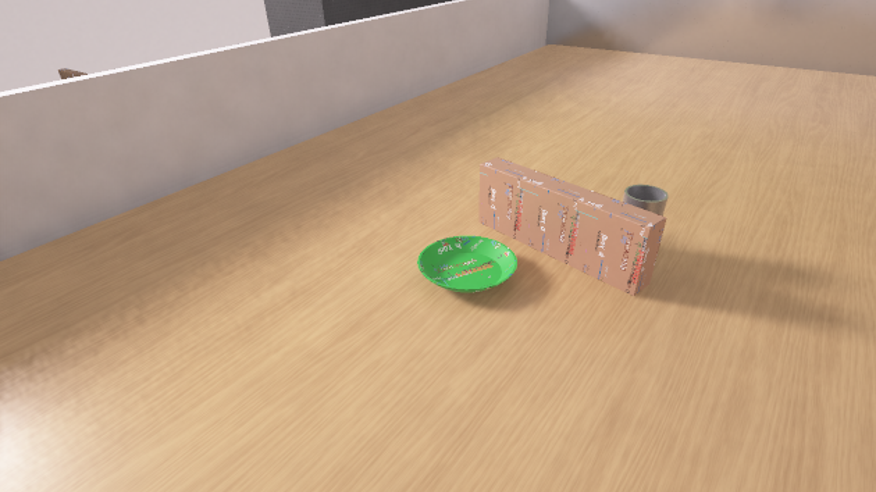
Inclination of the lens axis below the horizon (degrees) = 31
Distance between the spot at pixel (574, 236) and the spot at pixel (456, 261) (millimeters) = 121
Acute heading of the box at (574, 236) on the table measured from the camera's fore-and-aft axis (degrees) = 41
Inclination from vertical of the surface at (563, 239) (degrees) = 0
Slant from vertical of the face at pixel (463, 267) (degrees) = 90
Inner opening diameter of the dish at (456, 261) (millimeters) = 95
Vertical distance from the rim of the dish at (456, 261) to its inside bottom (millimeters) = 13
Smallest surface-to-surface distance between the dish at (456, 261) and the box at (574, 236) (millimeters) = 36
